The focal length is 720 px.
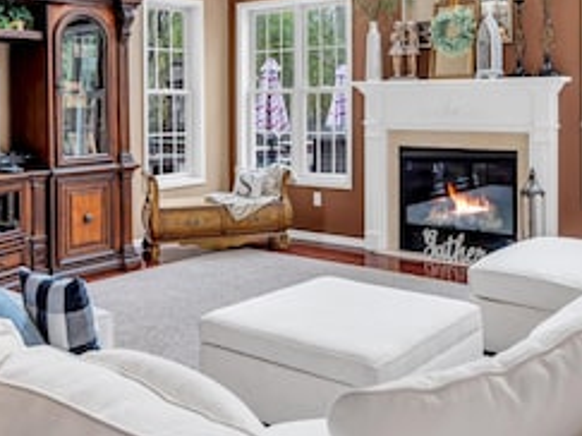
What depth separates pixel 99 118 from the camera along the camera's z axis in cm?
552

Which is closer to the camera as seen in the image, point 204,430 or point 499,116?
point 204,430

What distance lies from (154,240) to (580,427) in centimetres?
488

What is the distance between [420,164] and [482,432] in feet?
15.9

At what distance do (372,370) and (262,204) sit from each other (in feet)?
12.0

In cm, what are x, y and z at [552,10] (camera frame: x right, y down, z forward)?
(189, -150, 499)

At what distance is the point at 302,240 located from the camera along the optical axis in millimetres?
6578

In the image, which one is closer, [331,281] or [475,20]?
[331,281]

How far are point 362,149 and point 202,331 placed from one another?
361 centimetres

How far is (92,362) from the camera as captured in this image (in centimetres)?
130

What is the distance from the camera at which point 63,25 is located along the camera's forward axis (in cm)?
514

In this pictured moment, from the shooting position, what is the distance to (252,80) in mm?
6930

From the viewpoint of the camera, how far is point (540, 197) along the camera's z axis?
511cm

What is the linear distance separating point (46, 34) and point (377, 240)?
302 cm

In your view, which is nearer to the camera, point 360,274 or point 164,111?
point 360,274

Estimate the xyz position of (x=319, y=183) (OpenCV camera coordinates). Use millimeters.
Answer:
(267, -340, 6532)

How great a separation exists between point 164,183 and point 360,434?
18.7 ft

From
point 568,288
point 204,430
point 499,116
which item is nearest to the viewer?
point 204,430

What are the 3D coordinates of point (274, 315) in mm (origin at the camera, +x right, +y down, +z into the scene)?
(-59, 352, 2838)

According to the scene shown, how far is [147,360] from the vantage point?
1.35 meters

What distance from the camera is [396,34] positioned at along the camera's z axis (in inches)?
224

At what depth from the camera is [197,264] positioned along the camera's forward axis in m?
5.67

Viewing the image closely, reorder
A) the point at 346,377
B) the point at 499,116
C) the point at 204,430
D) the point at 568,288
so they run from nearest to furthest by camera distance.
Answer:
the point at 204,430, the point at 346,377, the point at 568,288, the point at 499,116
